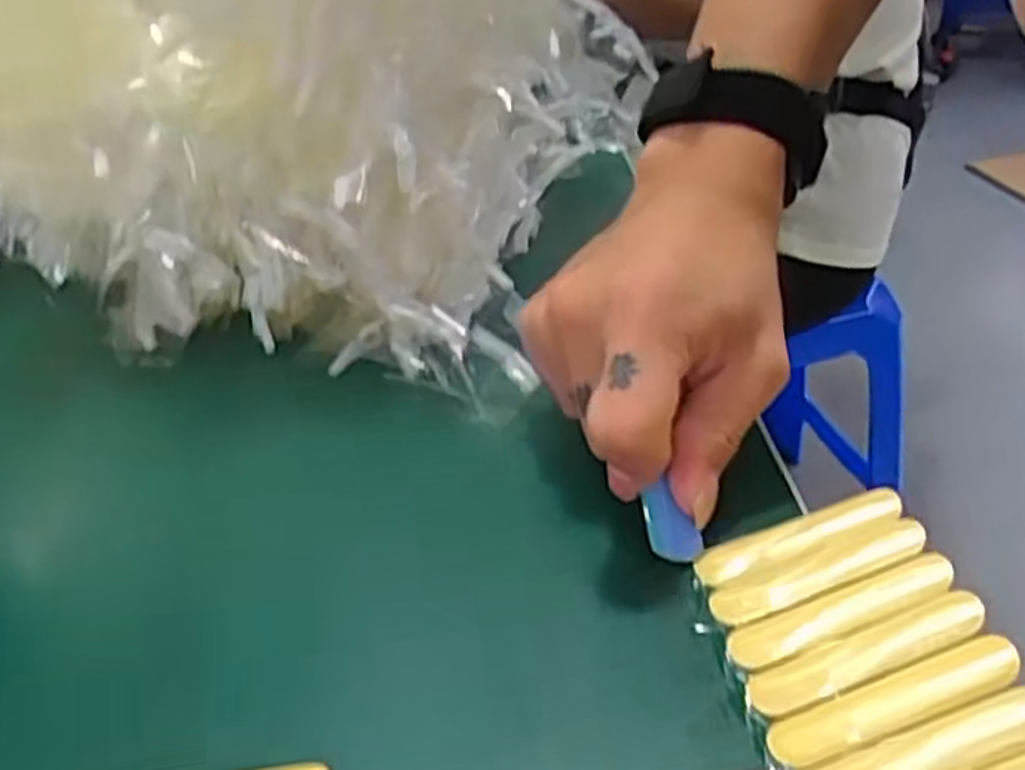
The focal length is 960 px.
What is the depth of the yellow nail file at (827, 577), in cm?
26.9
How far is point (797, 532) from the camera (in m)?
0.28
